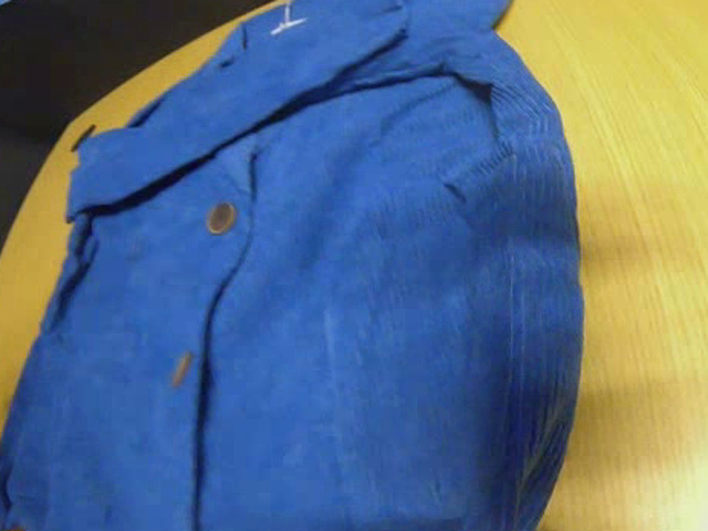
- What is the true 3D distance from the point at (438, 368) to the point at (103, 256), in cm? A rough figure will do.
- 29cm.
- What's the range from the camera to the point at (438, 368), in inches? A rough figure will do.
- 7in.
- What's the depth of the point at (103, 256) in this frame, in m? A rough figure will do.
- 0.35m.
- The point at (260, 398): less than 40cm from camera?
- Yes.
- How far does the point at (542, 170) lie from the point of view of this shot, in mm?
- 210mm.
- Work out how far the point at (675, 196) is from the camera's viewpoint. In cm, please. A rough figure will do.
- 19cm.
